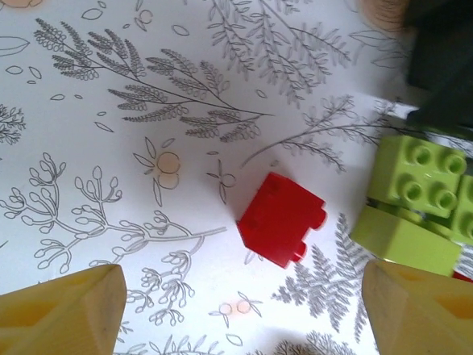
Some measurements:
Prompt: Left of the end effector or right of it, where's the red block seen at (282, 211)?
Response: Should be right.

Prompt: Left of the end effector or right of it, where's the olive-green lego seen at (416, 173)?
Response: Should be right.

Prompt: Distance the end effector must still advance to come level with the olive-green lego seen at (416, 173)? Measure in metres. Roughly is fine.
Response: About 0.05 m along the axis.

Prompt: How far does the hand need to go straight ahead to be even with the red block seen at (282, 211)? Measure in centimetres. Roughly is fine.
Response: That'd be 4 cm.

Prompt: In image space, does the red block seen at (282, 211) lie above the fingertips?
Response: Yes.

